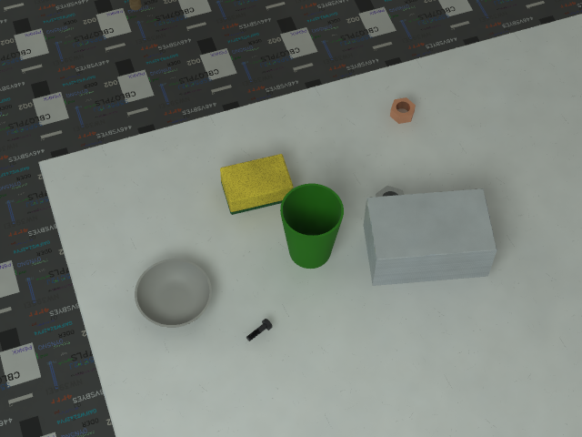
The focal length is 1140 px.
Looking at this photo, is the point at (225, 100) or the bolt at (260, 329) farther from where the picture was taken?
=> The point at (225, 100)
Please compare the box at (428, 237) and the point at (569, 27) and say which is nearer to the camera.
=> The box at (428, 237)
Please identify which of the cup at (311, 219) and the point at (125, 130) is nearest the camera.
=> The cup at (311, 219)
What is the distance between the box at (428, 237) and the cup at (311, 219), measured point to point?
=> Around 0.16 meters
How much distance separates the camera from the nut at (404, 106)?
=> Around 1.66 meters
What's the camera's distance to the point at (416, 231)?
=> Around 1.47 meters
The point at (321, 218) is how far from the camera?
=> Around 1.52 meters
